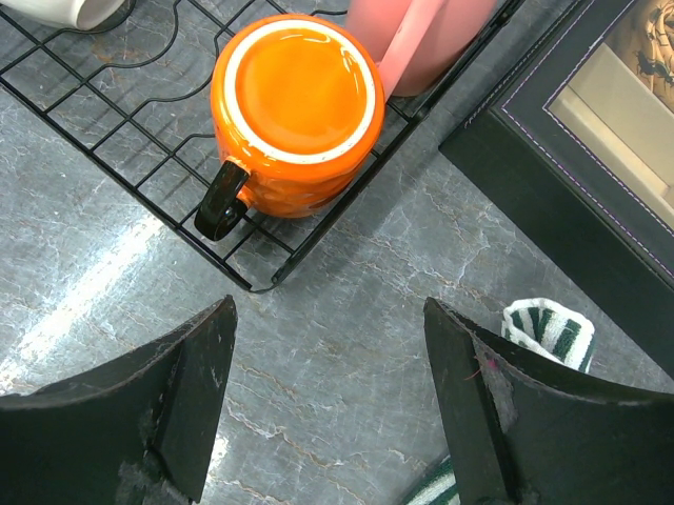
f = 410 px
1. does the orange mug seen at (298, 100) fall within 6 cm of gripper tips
No
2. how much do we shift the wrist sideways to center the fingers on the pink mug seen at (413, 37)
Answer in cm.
Roughly 4.3 cm right for the pink mug seen at (413, 37).
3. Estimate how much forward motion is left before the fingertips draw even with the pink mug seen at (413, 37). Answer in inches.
Approx. 5.5 in.
